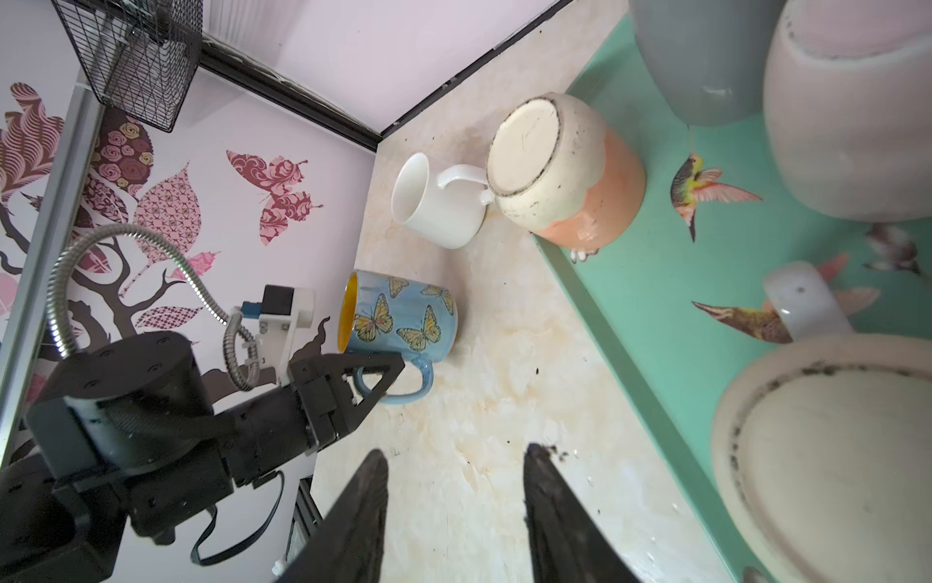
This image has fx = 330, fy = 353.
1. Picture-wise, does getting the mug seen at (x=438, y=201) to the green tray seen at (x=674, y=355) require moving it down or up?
down
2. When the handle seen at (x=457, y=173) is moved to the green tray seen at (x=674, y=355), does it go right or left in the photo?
right
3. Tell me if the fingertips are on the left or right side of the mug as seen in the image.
right
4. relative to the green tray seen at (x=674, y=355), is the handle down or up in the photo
up
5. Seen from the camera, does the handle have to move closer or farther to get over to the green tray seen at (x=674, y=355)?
closer
